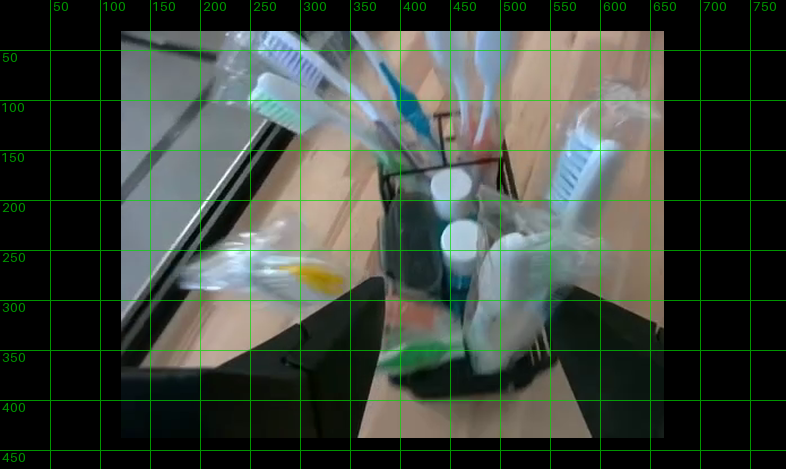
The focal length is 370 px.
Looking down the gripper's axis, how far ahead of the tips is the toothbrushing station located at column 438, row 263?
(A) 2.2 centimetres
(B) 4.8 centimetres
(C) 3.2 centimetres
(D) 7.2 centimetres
D
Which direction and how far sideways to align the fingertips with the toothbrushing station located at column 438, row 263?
Left by 0.9 centimetres
